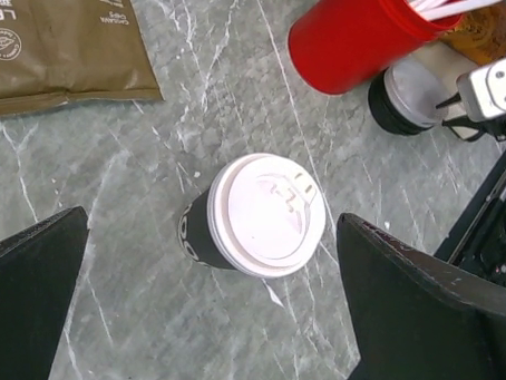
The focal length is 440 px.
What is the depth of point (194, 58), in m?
0.448
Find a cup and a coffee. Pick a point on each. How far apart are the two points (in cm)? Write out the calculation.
Cup: at (256, 223), depth ≈ 29.7 cm
Coffee: at (17, 19), depth ≈ 34.6 cm
Gap across the image ≈ 24.4 cm
Depth gap = 34.6 − 29.7 = 4.9 cm
Distance = √(gap across the image² + depth gap²) = √(24.4² + 4.9²) = 24.9 cm
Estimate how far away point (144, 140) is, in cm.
40.1
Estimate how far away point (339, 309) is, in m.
0.452
